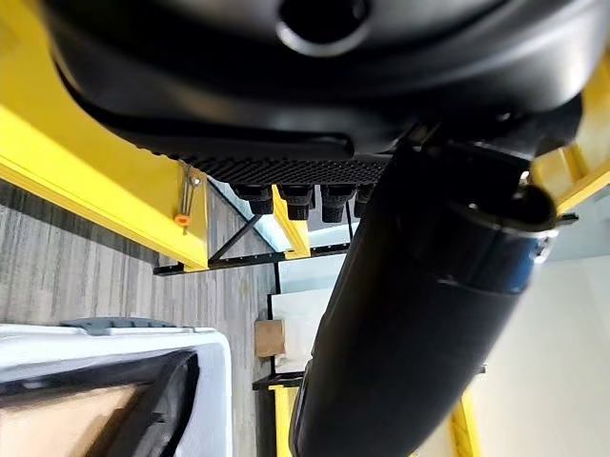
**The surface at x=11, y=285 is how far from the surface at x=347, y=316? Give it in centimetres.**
78.2

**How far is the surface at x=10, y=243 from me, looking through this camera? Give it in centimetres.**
56.0

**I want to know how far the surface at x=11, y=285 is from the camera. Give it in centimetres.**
55.3

